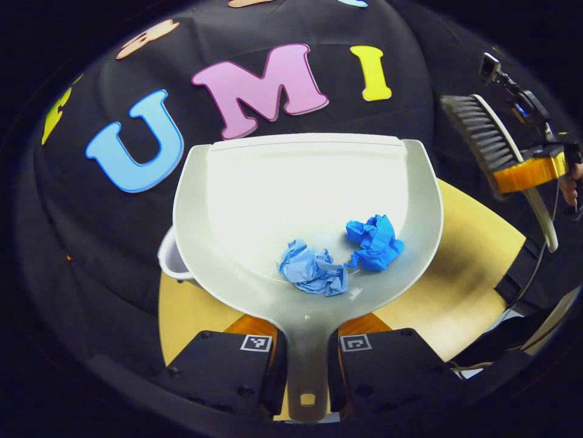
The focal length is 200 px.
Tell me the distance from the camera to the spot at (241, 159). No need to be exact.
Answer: 0.16 m.
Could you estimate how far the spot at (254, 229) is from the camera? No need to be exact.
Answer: 0.16 m.
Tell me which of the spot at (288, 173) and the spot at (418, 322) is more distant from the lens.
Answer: The spot at (418, 322).
